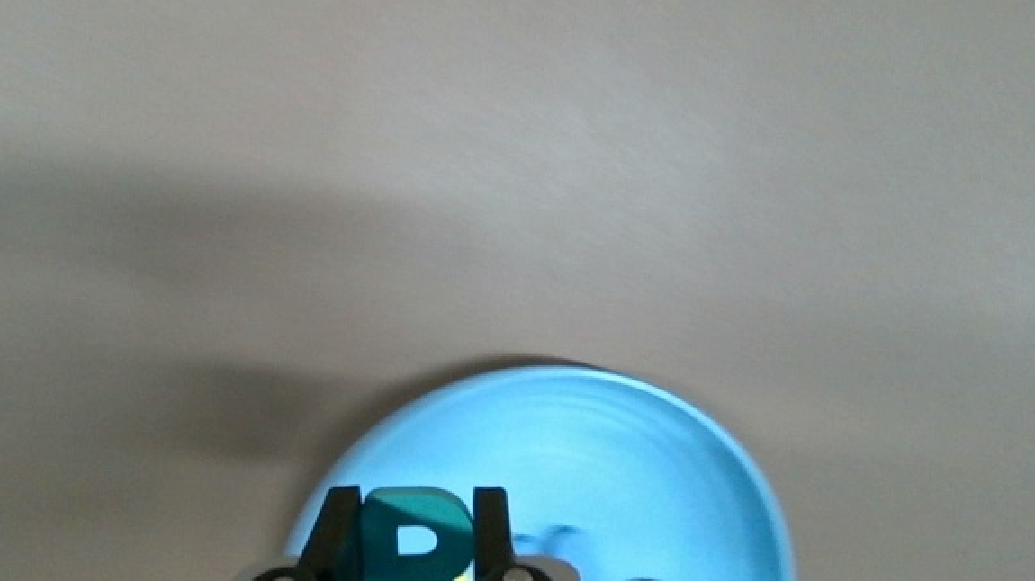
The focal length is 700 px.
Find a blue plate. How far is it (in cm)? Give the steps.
Pixel: (639, 463)
Opposite edges: (360, 442), (787, 533)
Span in pixels = √((787 − 360)² + (533 − 442)²) = 437 px
Physical span ≈ 16.9 cm
Depth = focal length × physical span / span in pixels = 700 × 16.9 / 437 = 27.1 cm
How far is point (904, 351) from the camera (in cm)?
29.3
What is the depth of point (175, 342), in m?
0.262
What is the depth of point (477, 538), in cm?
13.3
